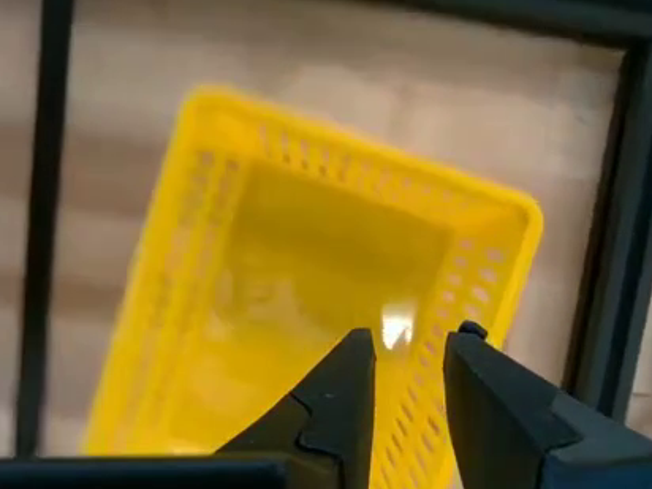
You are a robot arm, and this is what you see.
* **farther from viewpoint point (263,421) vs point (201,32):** point (201,32)
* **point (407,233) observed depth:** 21 cm
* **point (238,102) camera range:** 15 cm
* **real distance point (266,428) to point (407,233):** 15 cm
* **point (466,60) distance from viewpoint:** 20 cm
